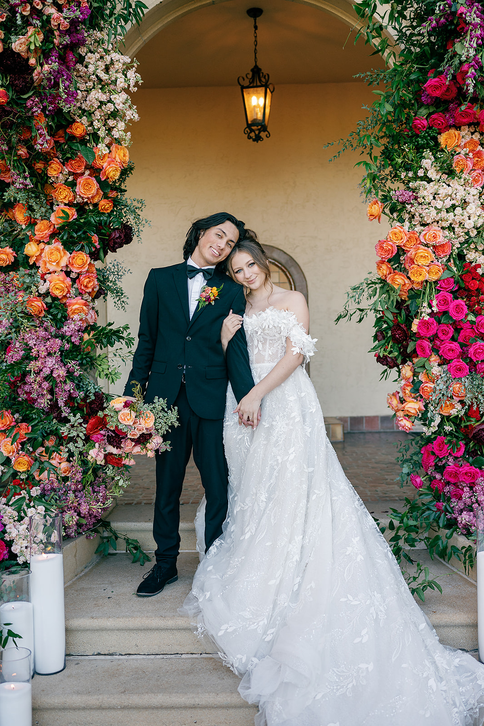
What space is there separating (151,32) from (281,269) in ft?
11.6

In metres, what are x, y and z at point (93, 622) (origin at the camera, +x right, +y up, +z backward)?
(-0.76, -1.32, -2.80)

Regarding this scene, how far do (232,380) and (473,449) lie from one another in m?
1.43

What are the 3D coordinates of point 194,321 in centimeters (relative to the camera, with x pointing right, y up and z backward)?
(-26, 23, -302)

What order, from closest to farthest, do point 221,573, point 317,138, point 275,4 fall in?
point 221,573, point 275,4, point 317,138

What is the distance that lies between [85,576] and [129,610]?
0.57 metres

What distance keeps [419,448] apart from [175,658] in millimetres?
1858

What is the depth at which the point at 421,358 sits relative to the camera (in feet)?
10.4

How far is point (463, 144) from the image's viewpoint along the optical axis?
3.06 meters

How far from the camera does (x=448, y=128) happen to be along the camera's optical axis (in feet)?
10.1

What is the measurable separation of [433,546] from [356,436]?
12.2 feet

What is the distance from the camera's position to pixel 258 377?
3.07 meters

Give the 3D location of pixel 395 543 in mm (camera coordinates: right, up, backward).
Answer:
(907, -1072, -3260)

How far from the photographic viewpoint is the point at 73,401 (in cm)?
303

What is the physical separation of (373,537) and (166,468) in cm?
118

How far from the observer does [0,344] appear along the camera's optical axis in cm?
288

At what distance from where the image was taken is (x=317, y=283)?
6906mm

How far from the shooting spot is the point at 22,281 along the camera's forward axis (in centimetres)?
290

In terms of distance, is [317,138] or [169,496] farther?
[317,138]

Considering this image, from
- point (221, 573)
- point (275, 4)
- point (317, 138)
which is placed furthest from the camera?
point (317, 138)

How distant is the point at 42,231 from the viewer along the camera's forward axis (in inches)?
117

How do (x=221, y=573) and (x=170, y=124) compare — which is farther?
(x=170, y=124)

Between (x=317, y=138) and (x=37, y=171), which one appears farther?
(x=317, y=138)
